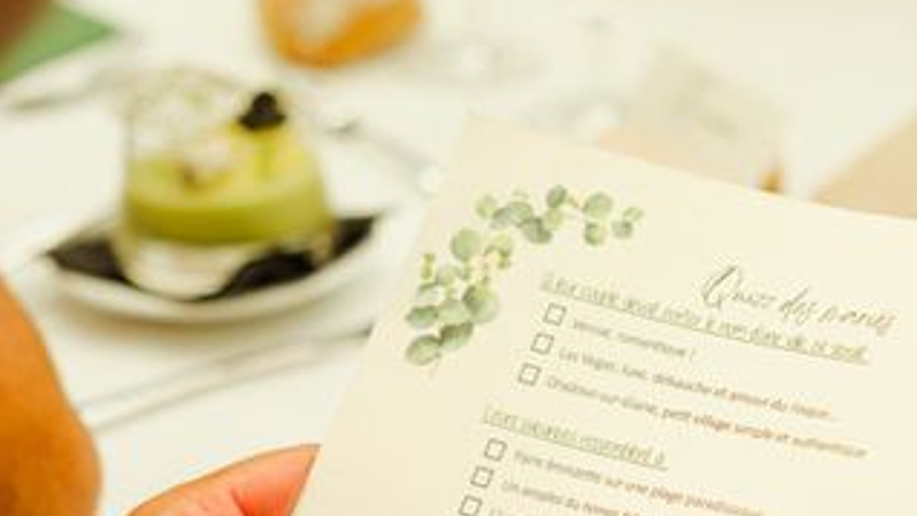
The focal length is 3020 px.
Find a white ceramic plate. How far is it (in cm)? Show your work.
Pixel: (217, 307)
Edge pixels: (61, 292), (364, 272)
Apparent span = √((364 - 61)² + (292 - 272)²) = 304 px
Real span ≈ 11.4 cm
Distance from the camera = focal length × real span / apparent span = 3020 × 11.4 / 304 = 113.2 cm
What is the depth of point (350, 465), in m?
0.86
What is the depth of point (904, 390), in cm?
81.2
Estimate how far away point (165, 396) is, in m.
1.10
